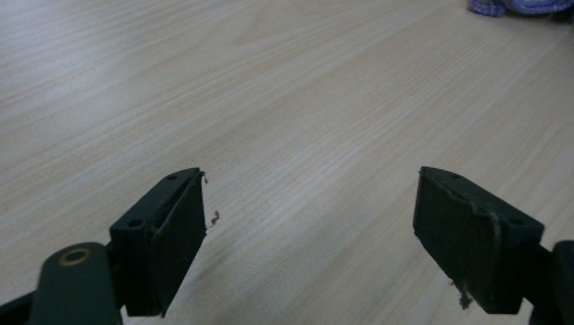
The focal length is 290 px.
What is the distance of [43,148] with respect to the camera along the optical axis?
0.13 meters

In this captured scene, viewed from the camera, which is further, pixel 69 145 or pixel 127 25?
pixel 127 25

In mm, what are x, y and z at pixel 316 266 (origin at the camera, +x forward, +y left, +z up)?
(117, -12, -41)

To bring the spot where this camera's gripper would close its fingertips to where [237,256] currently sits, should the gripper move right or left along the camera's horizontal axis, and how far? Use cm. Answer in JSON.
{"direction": "left", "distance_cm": 2.9}

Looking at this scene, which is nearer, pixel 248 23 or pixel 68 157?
pixel 68 157

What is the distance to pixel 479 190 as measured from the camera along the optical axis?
0.248ft

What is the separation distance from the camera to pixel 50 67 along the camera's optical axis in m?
0.16

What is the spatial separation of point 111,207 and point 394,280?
11.9 centimetres

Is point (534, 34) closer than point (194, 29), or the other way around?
point (194, 29)

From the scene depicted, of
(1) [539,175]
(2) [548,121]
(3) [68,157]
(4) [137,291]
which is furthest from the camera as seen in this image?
(2) [548,121]

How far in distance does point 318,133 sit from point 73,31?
161 mm

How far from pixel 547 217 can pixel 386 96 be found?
0.324ft

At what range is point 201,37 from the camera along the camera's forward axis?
0.609 feet

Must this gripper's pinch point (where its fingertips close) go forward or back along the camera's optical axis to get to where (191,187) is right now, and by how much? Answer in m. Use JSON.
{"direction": "back", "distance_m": 0.029}

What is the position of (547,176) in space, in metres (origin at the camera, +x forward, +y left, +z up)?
(0.153, -0.137, -0.007)

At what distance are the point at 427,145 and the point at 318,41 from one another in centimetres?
9.8

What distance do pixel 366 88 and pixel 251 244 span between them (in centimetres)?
11.3

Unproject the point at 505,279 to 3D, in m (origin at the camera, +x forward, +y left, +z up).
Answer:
(0.062, -0.046, -0.025)

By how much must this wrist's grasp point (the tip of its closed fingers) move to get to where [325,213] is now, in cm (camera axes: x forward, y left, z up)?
(1.7, -0.7, -1.5)

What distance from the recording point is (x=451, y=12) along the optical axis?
232 millimetres

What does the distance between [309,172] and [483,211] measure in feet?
0.27

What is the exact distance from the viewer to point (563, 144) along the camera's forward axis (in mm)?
167

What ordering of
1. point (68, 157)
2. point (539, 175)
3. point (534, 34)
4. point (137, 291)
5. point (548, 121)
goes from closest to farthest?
1. point (137, 291)
2. point (68, 157)
3. point (539, 175)
4. point (548, 121)
5. point (534, 34)

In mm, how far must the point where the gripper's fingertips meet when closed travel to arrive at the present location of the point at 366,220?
35

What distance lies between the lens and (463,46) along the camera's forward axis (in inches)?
8.22

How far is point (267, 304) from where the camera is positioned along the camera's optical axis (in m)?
0.11

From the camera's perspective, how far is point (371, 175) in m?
0.14
